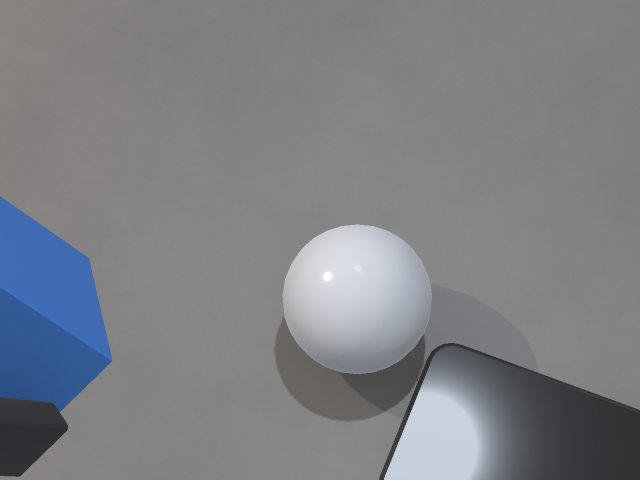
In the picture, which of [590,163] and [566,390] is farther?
[590,163]

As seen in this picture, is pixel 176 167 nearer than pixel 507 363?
No

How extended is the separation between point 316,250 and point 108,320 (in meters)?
0.097

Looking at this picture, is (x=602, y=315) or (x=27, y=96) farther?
(x=27, y=96)

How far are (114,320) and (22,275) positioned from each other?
0.178m

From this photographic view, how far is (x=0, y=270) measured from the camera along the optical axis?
520 mm

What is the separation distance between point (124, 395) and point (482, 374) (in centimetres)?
13.9

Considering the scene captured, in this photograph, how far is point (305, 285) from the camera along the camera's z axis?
65.8 centimetres

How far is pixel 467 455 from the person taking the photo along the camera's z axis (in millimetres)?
672

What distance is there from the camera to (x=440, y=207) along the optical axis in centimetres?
72.6

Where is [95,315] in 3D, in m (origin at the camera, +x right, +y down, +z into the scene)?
(-0.069, 0.023, 0.550)

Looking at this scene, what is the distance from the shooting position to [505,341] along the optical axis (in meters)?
0.701

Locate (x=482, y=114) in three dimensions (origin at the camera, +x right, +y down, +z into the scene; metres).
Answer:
(0.068, -0.052, 0.745)

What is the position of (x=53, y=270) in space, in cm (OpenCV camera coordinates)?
(-8.2, 0.9, 55.1)

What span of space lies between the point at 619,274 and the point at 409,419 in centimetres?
10.7

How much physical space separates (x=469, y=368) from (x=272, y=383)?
3.02 inches

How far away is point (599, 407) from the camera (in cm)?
68.0

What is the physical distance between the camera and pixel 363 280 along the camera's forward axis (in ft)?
2.135

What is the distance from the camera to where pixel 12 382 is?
53.2 centimetres

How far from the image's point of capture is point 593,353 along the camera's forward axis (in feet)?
2.290

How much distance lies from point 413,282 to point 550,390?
0.236ft
